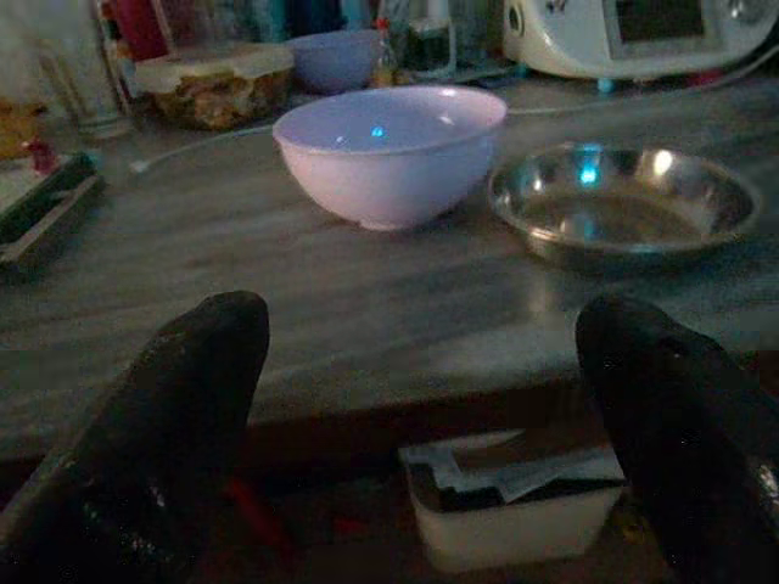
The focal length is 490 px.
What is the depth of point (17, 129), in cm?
46.8
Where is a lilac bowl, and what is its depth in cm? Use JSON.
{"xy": [390, 150], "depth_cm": 23.3}
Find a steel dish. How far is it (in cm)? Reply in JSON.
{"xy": [623, 205], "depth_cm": 29.1}
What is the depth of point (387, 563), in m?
0.80
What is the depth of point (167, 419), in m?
0.06
